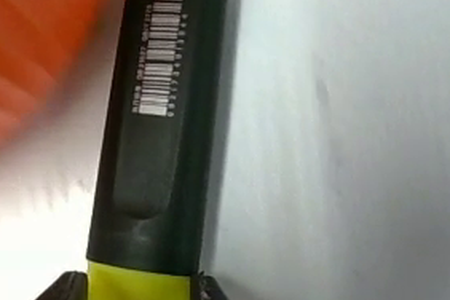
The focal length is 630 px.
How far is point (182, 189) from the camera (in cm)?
14.1
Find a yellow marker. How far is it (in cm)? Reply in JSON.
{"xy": [161, 115], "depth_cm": 14.1}
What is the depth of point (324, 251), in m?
0.153
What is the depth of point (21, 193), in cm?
16.3
